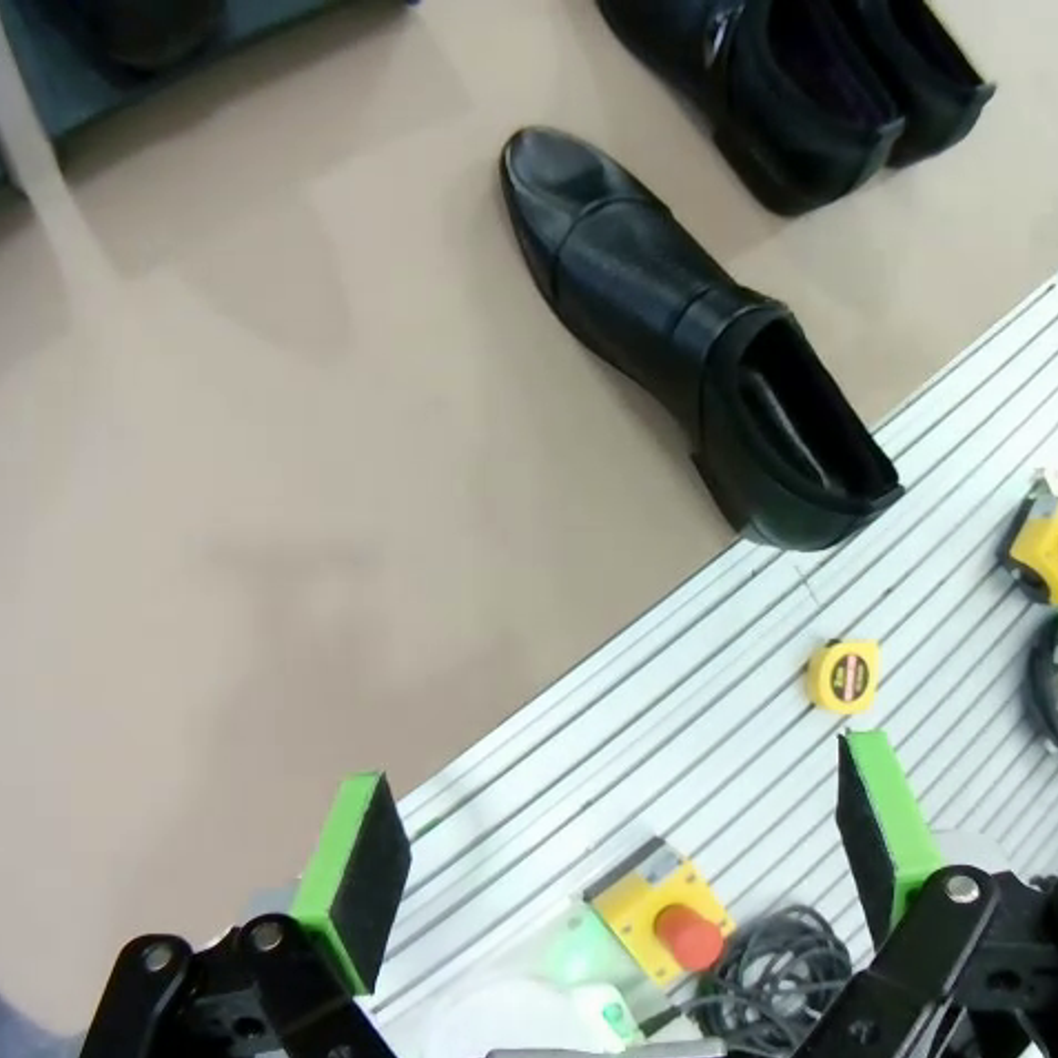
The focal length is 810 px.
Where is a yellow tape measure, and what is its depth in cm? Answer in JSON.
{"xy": [846, 673], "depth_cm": 62.2}
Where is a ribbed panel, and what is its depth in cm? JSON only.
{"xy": [781, 644], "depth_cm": 62.8}
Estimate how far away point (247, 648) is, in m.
0.364
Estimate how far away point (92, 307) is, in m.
0.336
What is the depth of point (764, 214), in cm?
47.0
